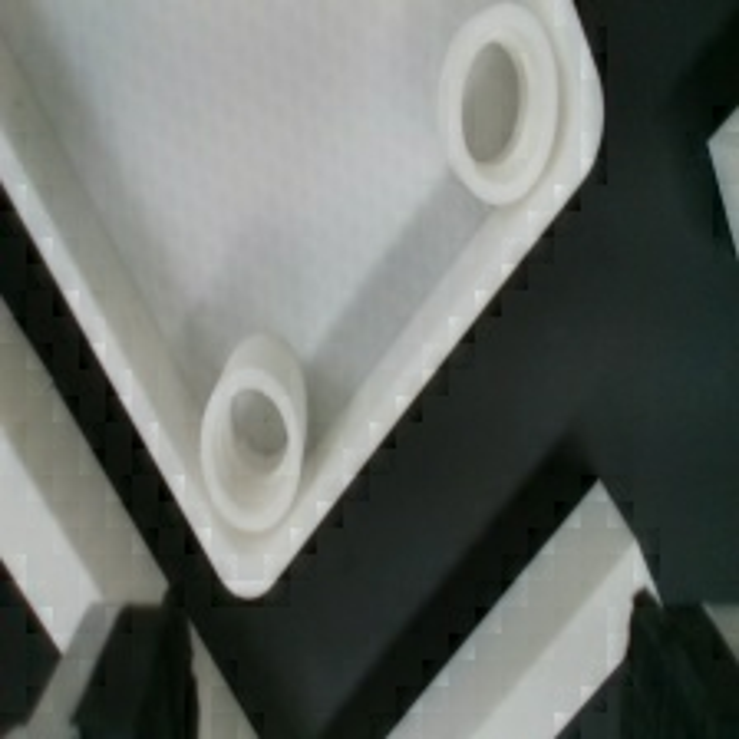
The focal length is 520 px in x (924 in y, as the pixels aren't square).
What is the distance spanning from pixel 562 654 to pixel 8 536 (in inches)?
7.69

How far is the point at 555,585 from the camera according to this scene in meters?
0.201

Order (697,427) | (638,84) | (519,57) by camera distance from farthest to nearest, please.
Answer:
(697,427) > (638,84) > (519,57)

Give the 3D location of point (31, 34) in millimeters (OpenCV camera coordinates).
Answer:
(-115, -62, 175)

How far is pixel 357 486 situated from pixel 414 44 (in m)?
0.096

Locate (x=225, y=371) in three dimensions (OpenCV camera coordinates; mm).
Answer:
(-51, 1, 180)

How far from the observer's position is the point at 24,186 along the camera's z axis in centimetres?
16.0

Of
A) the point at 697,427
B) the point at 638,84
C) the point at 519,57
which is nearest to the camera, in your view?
the point at 519,57

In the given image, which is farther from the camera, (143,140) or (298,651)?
(298,651)

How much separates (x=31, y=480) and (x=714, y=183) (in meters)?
0.250

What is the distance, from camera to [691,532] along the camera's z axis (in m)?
0.219

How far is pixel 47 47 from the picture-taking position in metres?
0.176

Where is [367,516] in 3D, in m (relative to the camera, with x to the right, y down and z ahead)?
(-0.003, 0.035, 0.211)

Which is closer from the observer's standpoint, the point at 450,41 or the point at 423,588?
the point at 450,41

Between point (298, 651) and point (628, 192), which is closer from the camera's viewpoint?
point (628, 192)

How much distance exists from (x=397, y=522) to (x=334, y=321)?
5.4cm

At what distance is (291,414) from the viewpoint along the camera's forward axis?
0.175 m

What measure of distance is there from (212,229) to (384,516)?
0.091 meters

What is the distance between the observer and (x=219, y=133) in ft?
0.600

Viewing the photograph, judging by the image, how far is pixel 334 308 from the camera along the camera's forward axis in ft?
0.641

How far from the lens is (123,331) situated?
0.177 meters

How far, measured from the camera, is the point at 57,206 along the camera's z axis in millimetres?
169

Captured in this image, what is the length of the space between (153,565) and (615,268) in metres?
0.186
